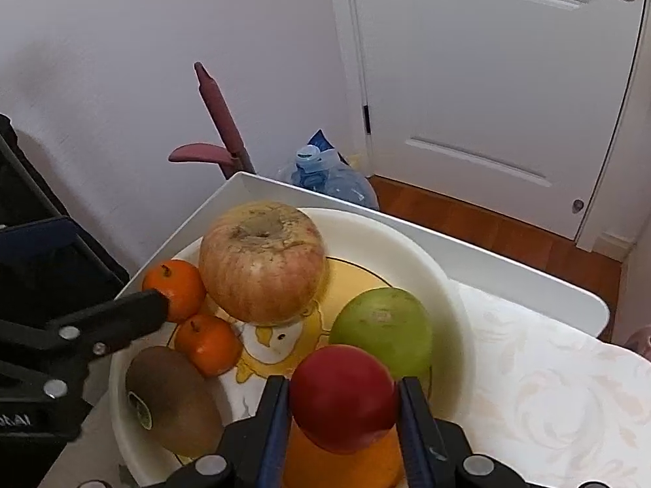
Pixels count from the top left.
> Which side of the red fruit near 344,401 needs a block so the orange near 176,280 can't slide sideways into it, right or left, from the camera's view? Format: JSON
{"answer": "left"}
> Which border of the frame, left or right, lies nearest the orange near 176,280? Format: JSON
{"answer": "left"}
